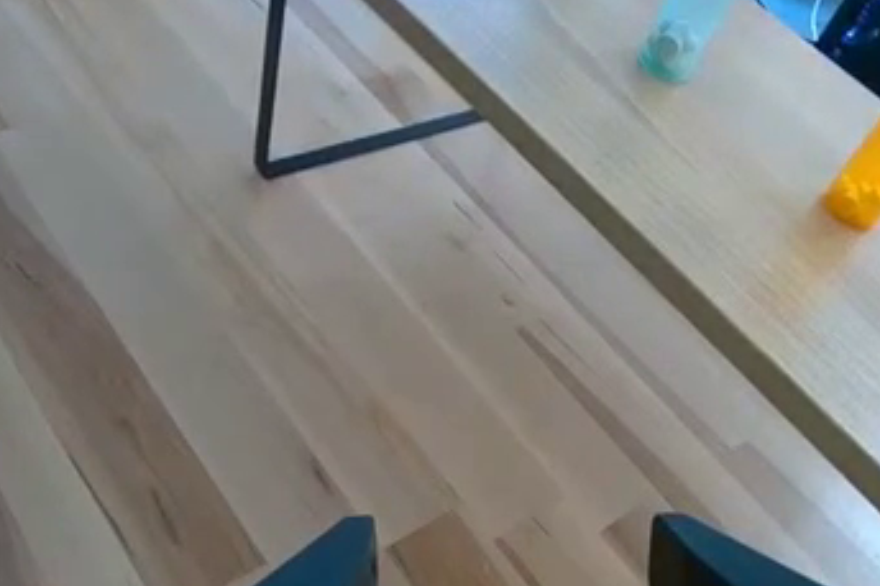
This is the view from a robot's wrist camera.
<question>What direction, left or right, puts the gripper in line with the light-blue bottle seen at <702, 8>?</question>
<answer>The answer is right.</answer>
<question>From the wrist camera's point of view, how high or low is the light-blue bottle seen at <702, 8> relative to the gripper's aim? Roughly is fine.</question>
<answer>Move 0.09 m up.</answer>
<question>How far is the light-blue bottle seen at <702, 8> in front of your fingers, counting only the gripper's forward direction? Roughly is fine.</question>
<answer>Still 0.26 m.</answer>
